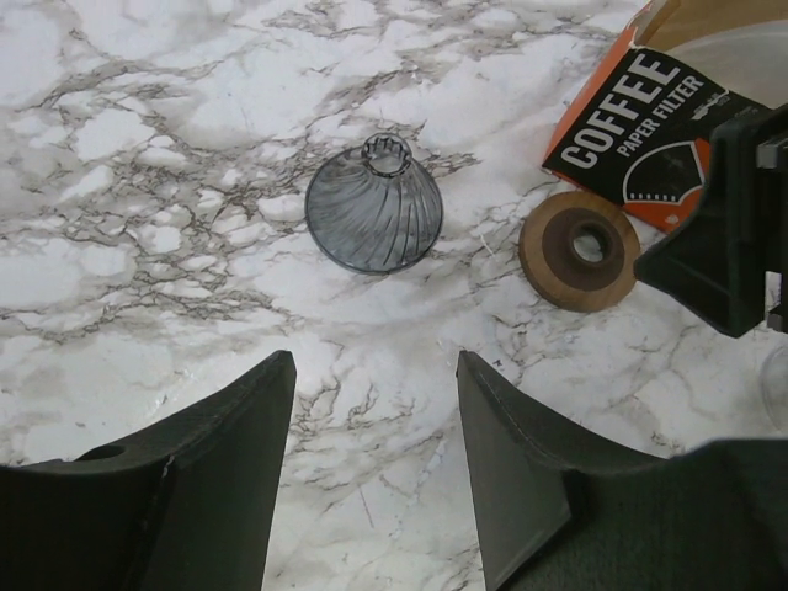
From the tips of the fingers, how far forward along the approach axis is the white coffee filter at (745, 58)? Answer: 21.4 cm
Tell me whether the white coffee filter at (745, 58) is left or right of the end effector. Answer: right
